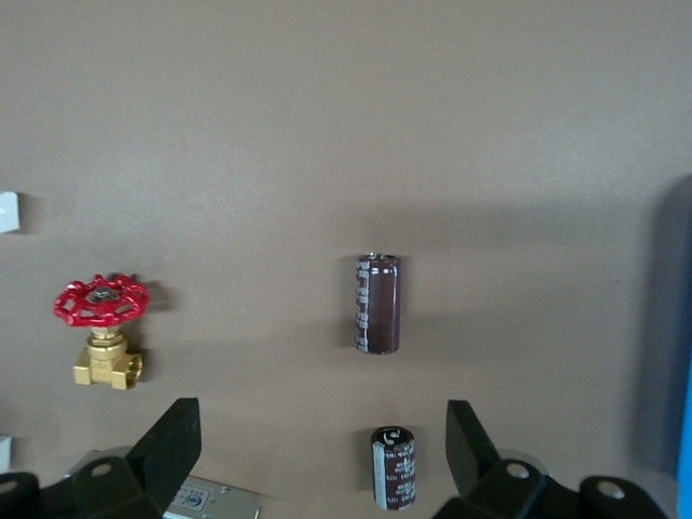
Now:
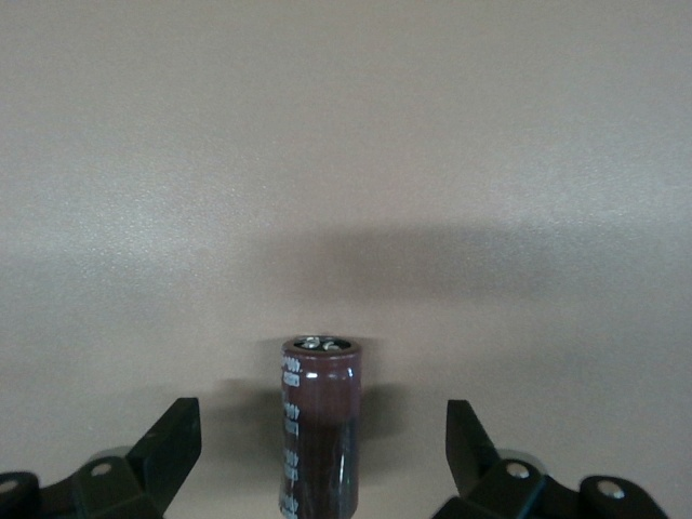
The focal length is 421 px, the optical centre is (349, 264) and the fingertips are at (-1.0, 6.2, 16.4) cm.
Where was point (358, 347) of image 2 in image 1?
[399, 258]
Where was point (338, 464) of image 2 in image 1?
[390, 321]
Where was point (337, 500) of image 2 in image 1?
[389, 340]
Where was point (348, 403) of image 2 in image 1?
[395, 287]
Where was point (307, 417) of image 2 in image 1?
[372, 294]
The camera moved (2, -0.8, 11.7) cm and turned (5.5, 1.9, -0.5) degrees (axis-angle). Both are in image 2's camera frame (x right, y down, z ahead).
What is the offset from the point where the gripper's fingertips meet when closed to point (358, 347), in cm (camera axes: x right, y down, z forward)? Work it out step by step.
Same point in image 1: (399, 258)
Lens distortion: small
With the camera's turn undone = (399, 258) rotated by (-5.5, -1.9, 0.5) degrees = (385, 299)
Shift in y = 299 - 347 = -48 px
Pixels from centre = 299 - 264 = 35 px
Depth = (focal length * move down - pixels from centre * move ahead) / shift = (421 * (-0.8) - 35 * 11.7) / (-48) = (-336.8 - 409.5) / (-48) = -746.3 / (-48) = 15.5 cm
Right of the camera = (x - centre x) * depth / focal length = (358 - 349) * 15.5 / 421 = 0.3 cm
Down from the camera = (y - centre y) * depth / focal length = (347 - 264) * 15.5 / 421 = 3.1 cm
From the fingertips = (right, down, depth) - fingertips = (0.3, 3.1, 15.5) - (-1.0, 6.2, 16.4) = (1.3, -3.1, -0.9) cm
If I closed now, would that point be between the fingertips? no
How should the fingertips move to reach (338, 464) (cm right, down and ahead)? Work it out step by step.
Same point in image 1: (390, 321)
Lens distortion: small
With the camera's turn undone = (390, 321) rotated by (-5.5, -1.9, 0.5) degrees = (376, 363)
Shift in y = 363 - 464 = -101 px
Pixels from centre = 363 - 264 = 99 px
Depth = (focal length * move down - pixels from centre * move ahead) / shift = (421 * (-0.8) - 99 * 11.7) / (-101) = (-336.8 - 1158.3) / (-101) = -1495.1 / (-101) = 14.8 cm
Right of the camera = (x - centre x) * depth / focal length = (338 - 349) * 14.8 / 421 = -0.4 cm
Down from the camera = (y - centre y) * depth / focal length = (464 - 264) * 14.8 / 421 = 7.0 cm
From the fingertips = (right, down, depth) - fingertips = (-0.4, 7.0, 14.8) - (-1.0, 6.2, 16.4) = (0.6, 0.8, -1.6) cm
If I closed now, would that point be between the fingertips? yes
